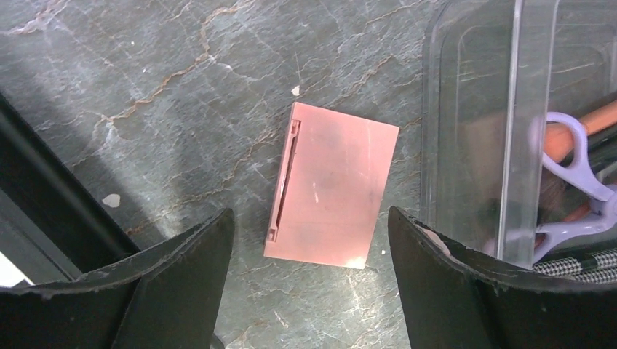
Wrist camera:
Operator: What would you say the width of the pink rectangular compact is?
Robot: 2.0 inches.
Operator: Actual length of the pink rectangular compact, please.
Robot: 2.8 inches.
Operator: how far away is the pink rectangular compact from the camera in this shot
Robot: 5.7 inches.
